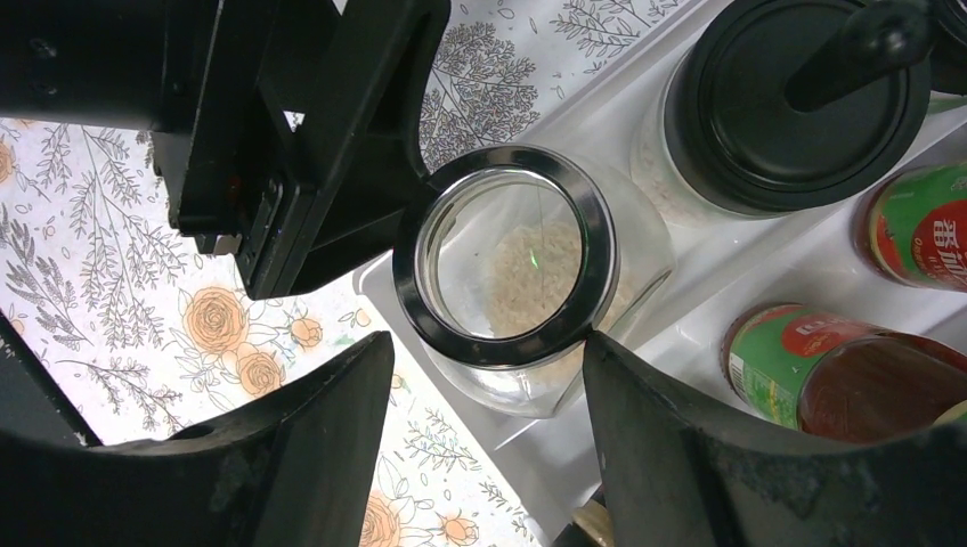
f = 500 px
### sideways offset the red-lidded jar at pixel (854, 382) vs gripper
right 0.106 meters

### How far forward of the tool tip is the tray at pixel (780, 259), along the tool axis?
around 0.078 meters

### How far left/right must the TCP travel to sit in line with the tray?
right 0.142 meters

